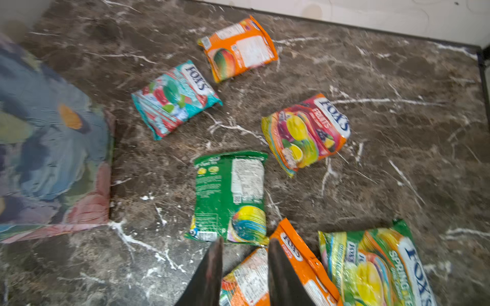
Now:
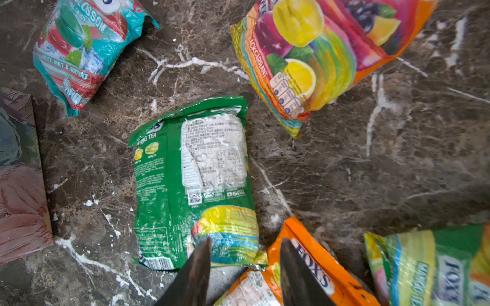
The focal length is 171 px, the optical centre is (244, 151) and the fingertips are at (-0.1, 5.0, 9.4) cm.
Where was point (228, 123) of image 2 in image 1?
[257, 165]
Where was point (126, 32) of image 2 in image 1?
[205, 104]
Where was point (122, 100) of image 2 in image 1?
[187, 137]
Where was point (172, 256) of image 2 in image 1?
[218, 231]
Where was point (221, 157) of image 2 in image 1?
[253, 181]
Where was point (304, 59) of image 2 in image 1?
[298, 145]
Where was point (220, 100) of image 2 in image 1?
[255, 152]
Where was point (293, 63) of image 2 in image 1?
[294, 146]
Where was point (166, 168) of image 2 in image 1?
[222, 181]
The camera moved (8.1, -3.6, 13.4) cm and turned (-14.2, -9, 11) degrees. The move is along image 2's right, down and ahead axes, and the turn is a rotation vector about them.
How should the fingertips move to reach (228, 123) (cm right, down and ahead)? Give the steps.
Same point in image 1: (257, 165)
Lens distortion: small
Corrected for the turn = (257, 165) rotated by (14.2, 9, -11) degrees = (283, 117)
Parallax in x = 283 - 228 = 55 px
Pixels from centre = 283 - 244 = 39 px
Depth = (focal length * move right - pixels from centre * move ahead) / parallax = (171 * 8.1 - 39 * 13.4) / 55 = (1385.1 - 522.6) / 55 = 862.5 / 55 = 15.7 cm
Right of the camera ≈ -1.5 cm
Down from the camera ≈ -2.4 cm
From the fingertips = (right, down, depth) - fingertips = (-1.5, -2.4, 15.7) - (-0.1, 5.0, 9.4) = (-1.4, -7.4, 6.3) cm
Between the fingers? no
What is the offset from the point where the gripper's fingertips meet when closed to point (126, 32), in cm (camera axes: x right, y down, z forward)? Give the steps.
Same point in image 1: (205, 104)
Lens distortion: small
Corrected for the turn = (205, 104) rotated by (14.2, 9, -11) degrees = (217, 63)
Parallax in x = 217 - 126 = 91 px
Pixels from centre = 217 - 244 = -27 px
Depth = (focal length * move right - pixels from centre * move ahead) / parallax = (171 * 8.1 - (-27) * 13.4) / 91 = (1385.1 - (-361.8)) / 91 = 1746.9 / 91 = 19.2 cm
Right of the camera ≈ -13.3 cm
Down from the camera ≈ -12.5 cm
From the fingertips = (right, down, depth) - fingertips = (-13.3, -12.5, 19.2) - (-0.1, 5.0, 9.4) = (-13.2, -17.5, 9.8) cm
Between the fingers? no
